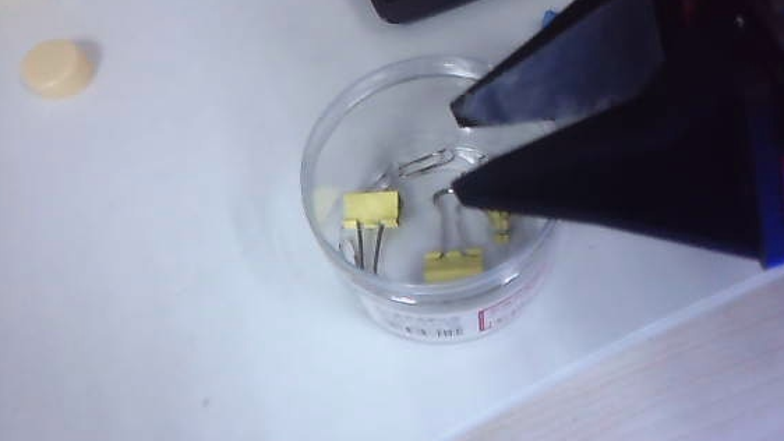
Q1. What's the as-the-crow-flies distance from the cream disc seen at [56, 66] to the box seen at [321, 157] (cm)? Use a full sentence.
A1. The direct distance between the cream disc seen at [56, 66] and the box seen at [321, 157] works out to 19 centimetres.

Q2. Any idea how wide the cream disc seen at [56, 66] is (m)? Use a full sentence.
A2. For the cream disc seen at [56, 66], the width is 0.03 metres.

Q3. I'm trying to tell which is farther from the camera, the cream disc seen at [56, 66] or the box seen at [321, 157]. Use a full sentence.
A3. Ranking the cream disc seen at [56, 66] and the box seen at [321, 157] by depth, the farther comes out as the cream disc.

